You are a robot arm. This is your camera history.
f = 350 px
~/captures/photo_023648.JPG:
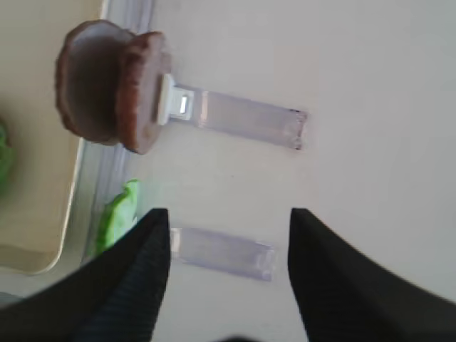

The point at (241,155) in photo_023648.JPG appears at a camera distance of 0.313 m.
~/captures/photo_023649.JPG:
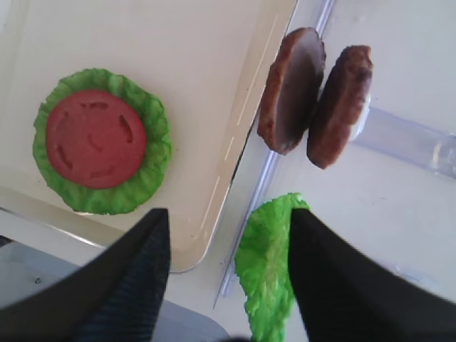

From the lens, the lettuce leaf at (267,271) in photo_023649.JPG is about 0.280 m away.
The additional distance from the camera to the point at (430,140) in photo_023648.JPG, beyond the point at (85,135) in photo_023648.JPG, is 0.065 m.
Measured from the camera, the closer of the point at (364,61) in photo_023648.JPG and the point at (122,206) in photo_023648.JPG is the point at (122,206) in photo_023648.JPG.
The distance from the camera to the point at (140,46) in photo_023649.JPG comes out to 0.308 m.
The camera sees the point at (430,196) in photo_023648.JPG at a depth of 0.315 m.
